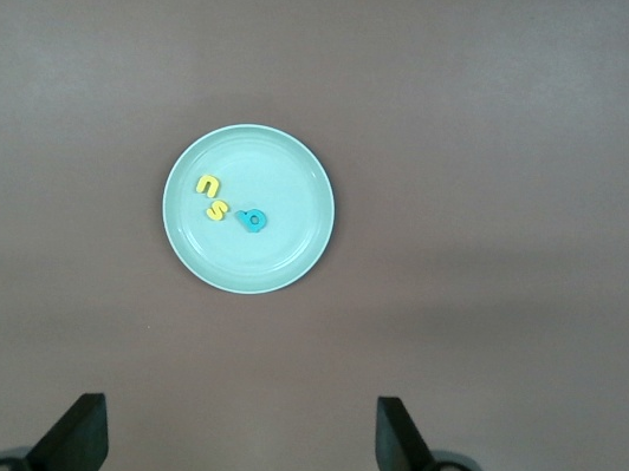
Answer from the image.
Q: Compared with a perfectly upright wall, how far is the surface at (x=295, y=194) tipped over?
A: 84°
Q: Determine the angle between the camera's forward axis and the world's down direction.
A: 12°
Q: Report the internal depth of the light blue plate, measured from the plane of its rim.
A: 1.7 centimetres
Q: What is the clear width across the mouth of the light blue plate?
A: 18.7 centimetres
